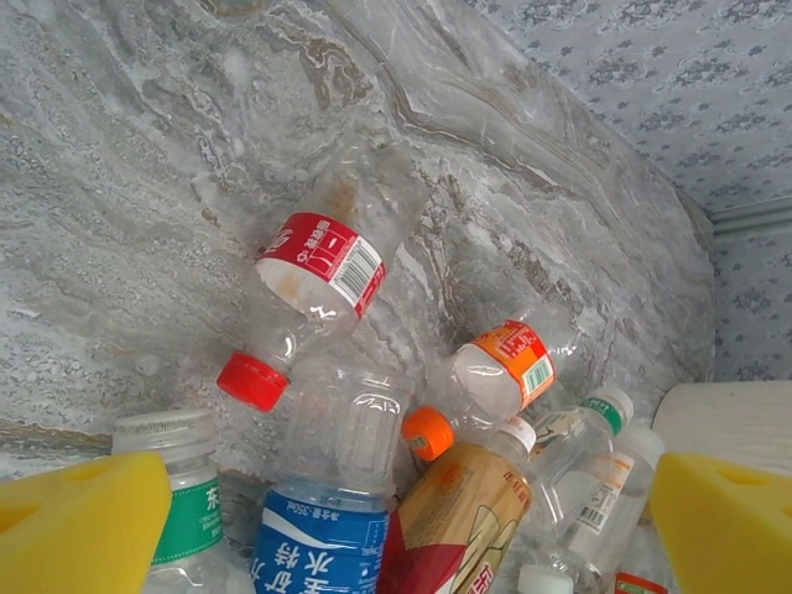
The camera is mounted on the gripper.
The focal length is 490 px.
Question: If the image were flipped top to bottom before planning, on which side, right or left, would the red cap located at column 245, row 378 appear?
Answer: left

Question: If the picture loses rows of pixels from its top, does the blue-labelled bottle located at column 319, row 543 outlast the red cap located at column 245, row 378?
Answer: yes

